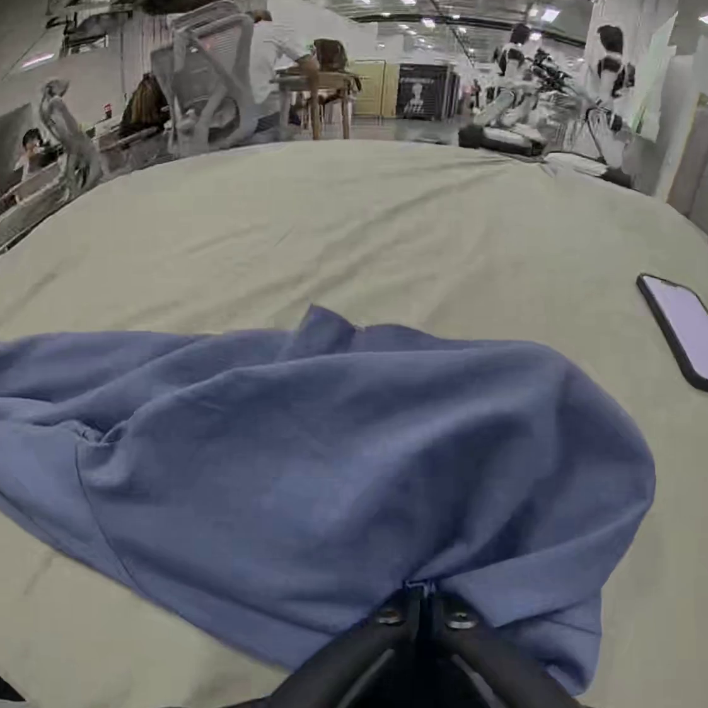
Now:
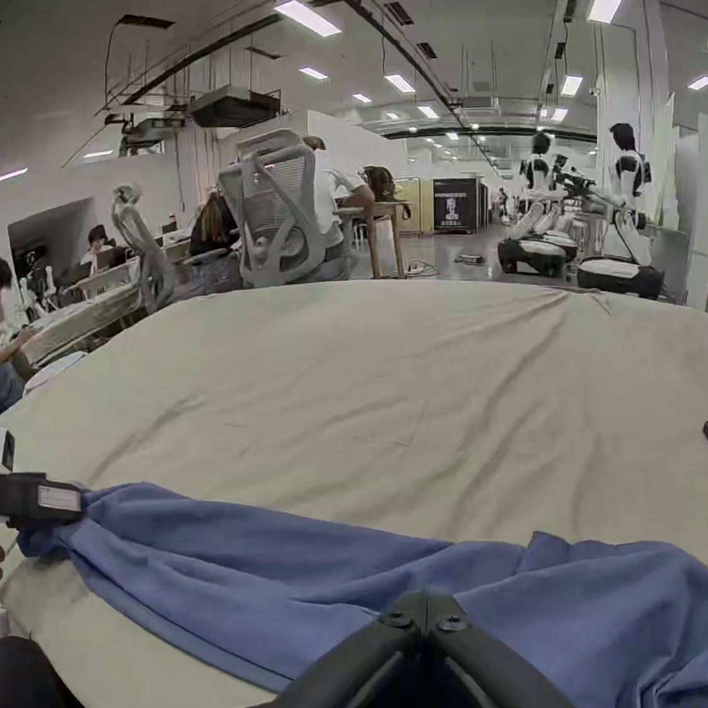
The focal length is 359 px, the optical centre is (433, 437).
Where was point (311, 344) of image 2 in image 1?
[205, 193]
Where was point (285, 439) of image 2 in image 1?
[138, 274]
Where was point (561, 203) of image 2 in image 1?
[534, 96]
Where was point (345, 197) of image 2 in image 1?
[287, 67]
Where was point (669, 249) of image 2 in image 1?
[644, 160]
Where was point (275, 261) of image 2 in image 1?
[203, 133]
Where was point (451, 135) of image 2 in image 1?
[427, 22]
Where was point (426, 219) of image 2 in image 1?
[388, 103]
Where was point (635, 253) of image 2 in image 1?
[606, 154]
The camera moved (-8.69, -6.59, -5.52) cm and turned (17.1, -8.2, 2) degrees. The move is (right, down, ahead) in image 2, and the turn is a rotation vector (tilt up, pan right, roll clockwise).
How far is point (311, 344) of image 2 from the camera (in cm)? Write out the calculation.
Same point in image 1: (205, 193)
Lens distortion: too large to triangulate
Estimated depth ~ 60.4 cm
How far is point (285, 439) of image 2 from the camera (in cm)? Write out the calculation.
Same point in image 1: (138, 274)
Lens distortion: too large to triangulate
Estimated depth ~ 37.3 cm
